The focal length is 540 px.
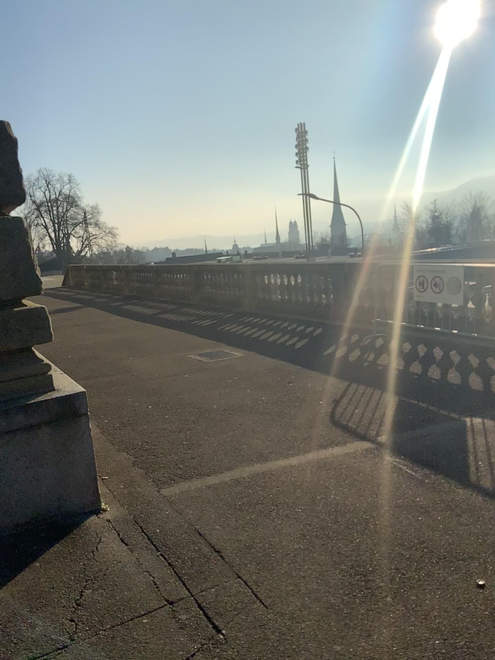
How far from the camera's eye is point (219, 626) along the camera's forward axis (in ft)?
7.06

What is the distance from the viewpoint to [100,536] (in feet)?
9.47

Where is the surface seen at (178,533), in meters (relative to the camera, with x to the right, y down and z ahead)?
(-0.36, 1.11, 2.85)

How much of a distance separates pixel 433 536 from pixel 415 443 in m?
1.34

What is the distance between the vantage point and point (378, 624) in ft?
7.02

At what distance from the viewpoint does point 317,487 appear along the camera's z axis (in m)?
3.29

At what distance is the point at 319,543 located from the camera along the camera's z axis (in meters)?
2.69

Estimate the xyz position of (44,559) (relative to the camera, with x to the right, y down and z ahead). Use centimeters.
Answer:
(-100, 117, 268)

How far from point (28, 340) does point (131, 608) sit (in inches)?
59.8

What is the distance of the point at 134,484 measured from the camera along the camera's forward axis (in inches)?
136

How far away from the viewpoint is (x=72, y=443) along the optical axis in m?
3.08

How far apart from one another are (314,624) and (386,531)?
78 cm

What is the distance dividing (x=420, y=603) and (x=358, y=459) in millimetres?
1425

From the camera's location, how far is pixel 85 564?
2.63m

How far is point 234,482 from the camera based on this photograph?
3.41 m

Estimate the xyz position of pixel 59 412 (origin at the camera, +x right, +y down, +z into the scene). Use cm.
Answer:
(-104, 50, 302)
